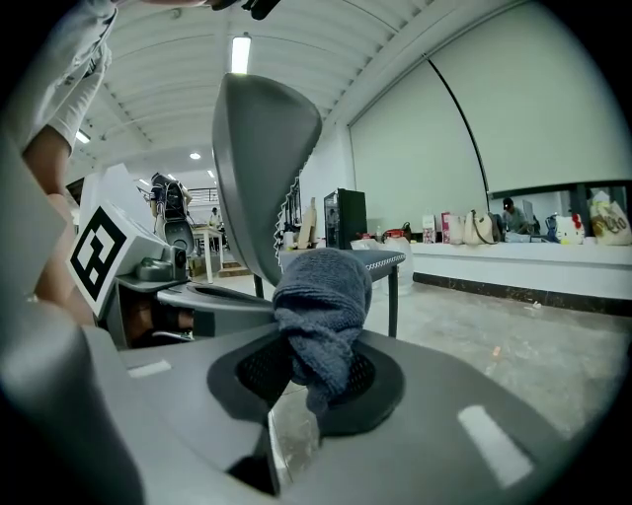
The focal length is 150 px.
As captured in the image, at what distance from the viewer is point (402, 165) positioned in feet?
4.99

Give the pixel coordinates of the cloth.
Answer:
(321, 307)

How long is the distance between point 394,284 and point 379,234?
157.7 centimetres

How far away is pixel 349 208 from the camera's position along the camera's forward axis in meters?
1.68

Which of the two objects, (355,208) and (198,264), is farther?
(198,264)

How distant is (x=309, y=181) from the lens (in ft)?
12.11

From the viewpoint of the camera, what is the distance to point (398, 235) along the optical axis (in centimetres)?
112.3

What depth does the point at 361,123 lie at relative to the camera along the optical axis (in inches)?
77.91

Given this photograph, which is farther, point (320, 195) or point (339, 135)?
point (320, 195)

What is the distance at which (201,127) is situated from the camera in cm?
210.4

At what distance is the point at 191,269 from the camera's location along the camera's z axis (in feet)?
7.04

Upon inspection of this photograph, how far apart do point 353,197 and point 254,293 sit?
153.6 cm

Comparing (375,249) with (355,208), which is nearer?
(375,249)

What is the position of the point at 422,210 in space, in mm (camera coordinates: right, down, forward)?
(1198, -432, 1403)

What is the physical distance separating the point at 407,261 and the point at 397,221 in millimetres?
866

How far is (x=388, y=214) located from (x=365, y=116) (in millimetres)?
1689

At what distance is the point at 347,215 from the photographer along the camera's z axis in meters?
1.67

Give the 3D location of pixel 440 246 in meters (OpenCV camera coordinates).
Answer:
(1.143, -0.033, 1.099)
